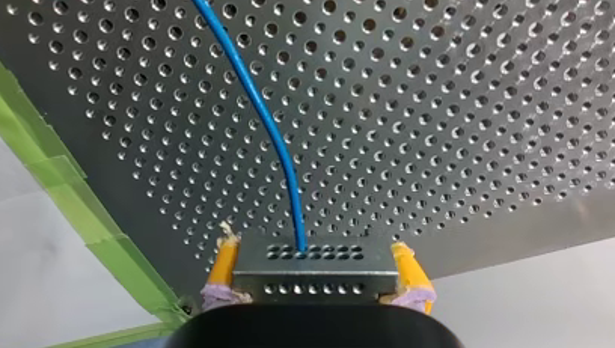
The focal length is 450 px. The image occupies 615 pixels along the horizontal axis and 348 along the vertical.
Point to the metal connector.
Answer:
(315,270)

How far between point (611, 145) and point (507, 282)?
6.42 inches

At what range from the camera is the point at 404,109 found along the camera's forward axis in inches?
13.06

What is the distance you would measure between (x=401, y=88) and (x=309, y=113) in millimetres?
68

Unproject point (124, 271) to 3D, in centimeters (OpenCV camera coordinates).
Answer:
(-17.7, 9.5, 43.8)

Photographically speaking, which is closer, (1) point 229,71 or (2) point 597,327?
(1) point 229,71

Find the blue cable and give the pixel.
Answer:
(267, 124)

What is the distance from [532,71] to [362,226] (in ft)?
0.59

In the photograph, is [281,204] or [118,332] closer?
[281,204]

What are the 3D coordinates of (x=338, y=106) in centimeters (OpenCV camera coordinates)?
(2.2, -4.9, 33.1)

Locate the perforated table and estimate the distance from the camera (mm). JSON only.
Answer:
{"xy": [477, 109], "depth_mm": 331}

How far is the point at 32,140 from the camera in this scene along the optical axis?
1.153ft

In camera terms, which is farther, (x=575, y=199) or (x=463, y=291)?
(x=463, y=291)

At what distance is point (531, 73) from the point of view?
0.32 metres

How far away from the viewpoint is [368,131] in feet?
1.12

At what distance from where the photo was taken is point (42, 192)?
1.253ft

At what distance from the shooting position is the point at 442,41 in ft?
0.99

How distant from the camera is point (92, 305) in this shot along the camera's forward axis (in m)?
0.47

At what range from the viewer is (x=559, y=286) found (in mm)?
445

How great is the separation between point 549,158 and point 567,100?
49 millimetres
